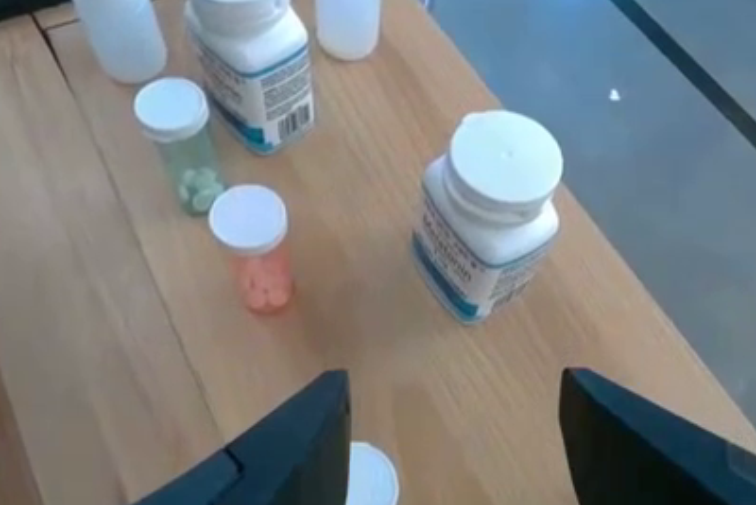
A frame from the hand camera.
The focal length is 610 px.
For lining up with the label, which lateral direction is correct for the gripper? left
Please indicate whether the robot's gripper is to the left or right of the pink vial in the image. right
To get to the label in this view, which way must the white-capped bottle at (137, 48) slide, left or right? right
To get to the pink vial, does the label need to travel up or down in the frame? down
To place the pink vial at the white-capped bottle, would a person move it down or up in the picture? up
